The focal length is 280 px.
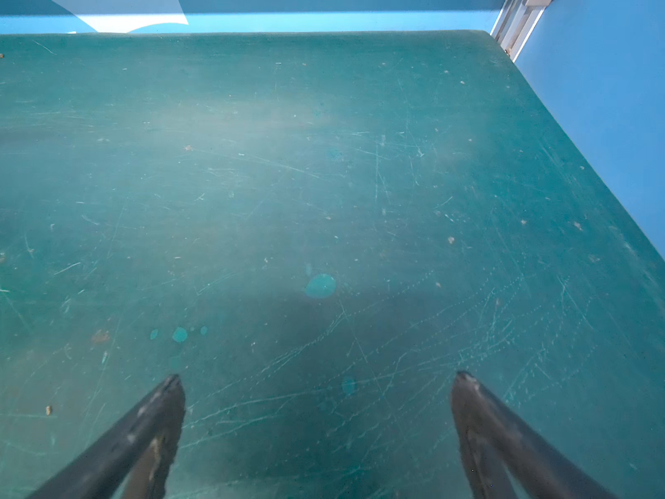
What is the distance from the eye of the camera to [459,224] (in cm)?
21.8

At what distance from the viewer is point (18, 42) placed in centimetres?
28.3

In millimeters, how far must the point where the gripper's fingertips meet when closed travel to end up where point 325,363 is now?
65

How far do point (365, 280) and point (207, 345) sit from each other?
0.104 metres

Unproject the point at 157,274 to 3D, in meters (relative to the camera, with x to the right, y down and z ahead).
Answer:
(-0.115, 0.015, 0.175)

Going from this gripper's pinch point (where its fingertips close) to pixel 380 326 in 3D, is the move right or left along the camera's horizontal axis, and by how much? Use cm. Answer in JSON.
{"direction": "right", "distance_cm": 3.6}

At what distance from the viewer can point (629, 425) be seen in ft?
0.537

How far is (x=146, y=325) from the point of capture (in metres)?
0.159

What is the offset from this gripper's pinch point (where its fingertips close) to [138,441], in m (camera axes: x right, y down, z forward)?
(-0.045, 0.002, -0.024)

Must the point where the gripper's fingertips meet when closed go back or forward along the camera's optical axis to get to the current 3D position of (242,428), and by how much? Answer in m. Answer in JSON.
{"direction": "forward", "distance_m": 0.045}

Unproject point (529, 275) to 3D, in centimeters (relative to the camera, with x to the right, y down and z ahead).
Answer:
(13.3, 1.6, 20.2)

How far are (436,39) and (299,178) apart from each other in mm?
287

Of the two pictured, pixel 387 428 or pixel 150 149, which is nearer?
pixel 387 428

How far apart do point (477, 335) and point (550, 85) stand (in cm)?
27.7

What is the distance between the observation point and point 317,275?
0.611ft

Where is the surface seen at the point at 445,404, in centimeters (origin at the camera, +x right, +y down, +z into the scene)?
(5.9, 7.6, 15.8)

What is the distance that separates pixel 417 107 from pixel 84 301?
12.34 inches

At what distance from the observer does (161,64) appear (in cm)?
28.5

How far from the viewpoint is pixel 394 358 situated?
0.167m

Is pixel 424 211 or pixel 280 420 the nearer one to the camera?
pixel 280 420

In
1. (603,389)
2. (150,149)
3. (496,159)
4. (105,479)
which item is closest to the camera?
(105,479)

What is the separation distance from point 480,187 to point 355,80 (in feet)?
0.554

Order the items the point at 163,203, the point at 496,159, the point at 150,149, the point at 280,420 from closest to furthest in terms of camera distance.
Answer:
the point at 280,420 < the point at 163,203 < the point at 150,149 < the point at 496,159

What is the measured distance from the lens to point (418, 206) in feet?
0.728

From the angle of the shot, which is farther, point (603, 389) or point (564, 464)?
point (603, 389)

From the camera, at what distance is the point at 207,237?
0.191 meters

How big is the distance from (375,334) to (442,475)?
6.6 centimetres
